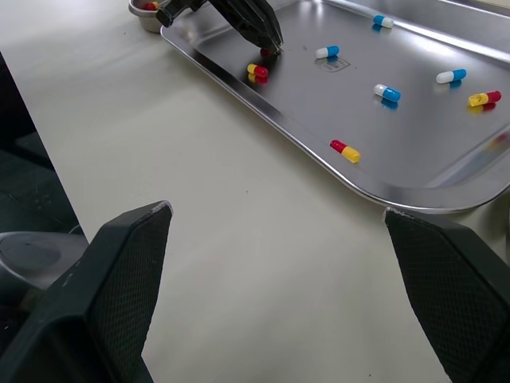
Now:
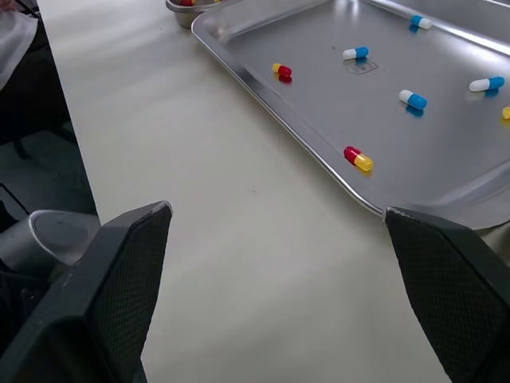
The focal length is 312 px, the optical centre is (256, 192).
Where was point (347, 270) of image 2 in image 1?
[349, 258]
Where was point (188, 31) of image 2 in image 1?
[156, 36]
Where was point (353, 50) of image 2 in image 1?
[325, 49]
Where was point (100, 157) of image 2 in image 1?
[75, 168]
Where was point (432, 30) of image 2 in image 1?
[394, 29]
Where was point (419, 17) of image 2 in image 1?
[381, 17]
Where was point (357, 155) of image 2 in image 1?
[343, 148]
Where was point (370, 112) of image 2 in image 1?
[348, 106]
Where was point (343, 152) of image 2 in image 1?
[330, 146]
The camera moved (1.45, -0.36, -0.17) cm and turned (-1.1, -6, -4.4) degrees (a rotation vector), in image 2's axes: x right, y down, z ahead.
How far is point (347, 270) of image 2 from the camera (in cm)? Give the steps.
In image 1: (349, 258)
Lens distortion: small
With the camera's turn undone = (349, 258) rotated by (1.1, 6, 4.4) degrees = (380, 263)
Parallax in x = 380 − 347 = 33 px
Pixels from centre = 380 − 256 = 124 px
Depth = (focal length × move right − pixels from centre × move ahead) ÷ parallax = (312 × 1.45 − 124 × (-0.17)) ÷ 33 = (452.4 − (-21.08)) ÷ 33 = 473.48 ÷ 33 = 14.3 cm
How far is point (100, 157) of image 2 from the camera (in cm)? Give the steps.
In image 1: (75, 168)
Lens distortion: small
With the camera's turn undone = (75, 168) rotated by (1.1, 6, 4.4) degrees = (118, 151)
Parallax in x = 118 − 100 = 18 px
Pixels from centre = 118 − 256 = -138 px
Depth = (focal length × move right − pixels from centre × move ahead) ÷ parallax = (312 × 1.45 − (-138) × (-0.17)) ÷ 18 = (452.4 − 23.46) ÷ 18 = 428.94 ÷ 18 = 23.8 cm
